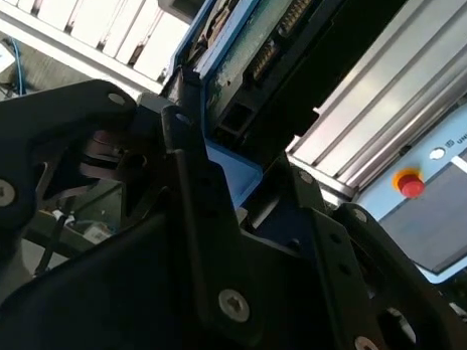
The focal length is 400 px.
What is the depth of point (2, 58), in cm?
134.2
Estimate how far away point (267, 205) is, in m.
0.127
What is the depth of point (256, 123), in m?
0.126
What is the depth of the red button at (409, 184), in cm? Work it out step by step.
Actual span ≈ 3.2 cm
Endpoints: (402, 176), (419, 196)
Span in the image = sqrt((419 - 402)^2 + (196 - 176)^2) = 26 px
Depth = focal length * actual span / span in the image = 400 * 3.2 / 26 = 49.2 cm
